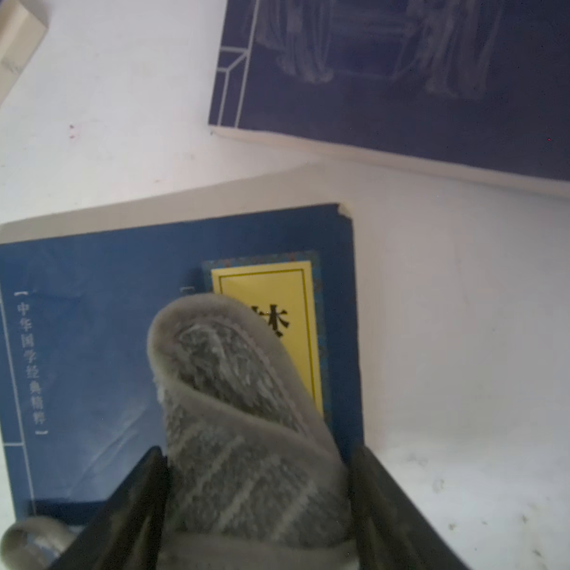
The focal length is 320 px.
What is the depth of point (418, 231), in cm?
10.0
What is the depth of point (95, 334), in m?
0.109
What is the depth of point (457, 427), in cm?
10.5
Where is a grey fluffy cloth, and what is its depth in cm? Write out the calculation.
Position in the image: (253, 398)
Endpoints: (167, 436), (326, 428)
Size in pixels = √((326 − 167)² + (436 − 428)²) = 159 px
Physical size ≈ 4.6 cm
Depth = focal length × physical size / size in pixels = 320 × 4.6 / 159 = 9.3 cm
